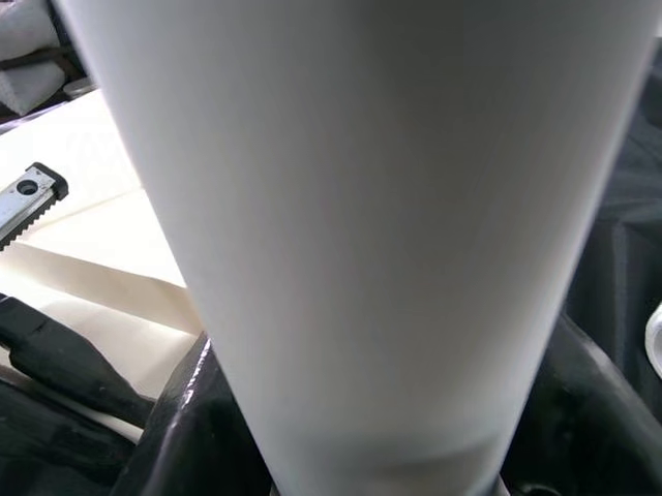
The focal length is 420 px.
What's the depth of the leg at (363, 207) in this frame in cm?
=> 4.7
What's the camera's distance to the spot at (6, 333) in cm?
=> 12.4
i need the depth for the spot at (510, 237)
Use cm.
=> 5.0
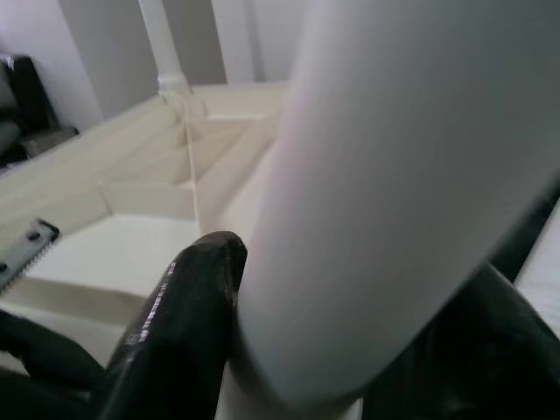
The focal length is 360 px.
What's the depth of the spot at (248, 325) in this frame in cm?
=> 6.2
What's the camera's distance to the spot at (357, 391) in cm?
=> 6.3
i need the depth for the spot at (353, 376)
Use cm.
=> 6.1
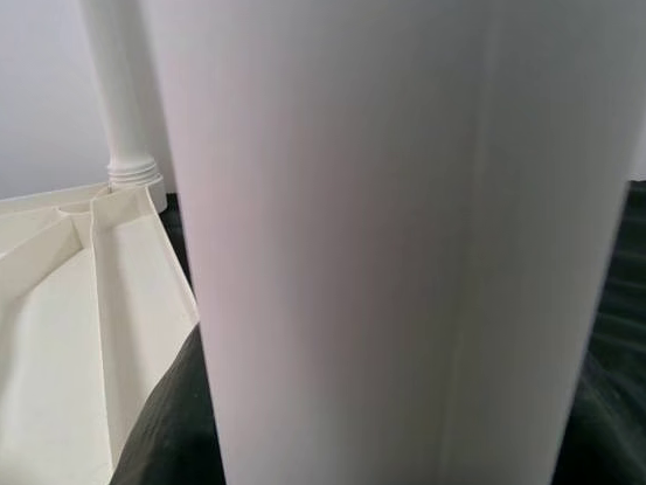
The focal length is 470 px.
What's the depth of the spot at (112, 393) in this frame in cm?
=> 20.8
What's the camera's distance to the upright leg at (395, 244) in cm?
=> 5.2
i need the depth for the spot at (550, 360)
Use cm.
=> 6.4
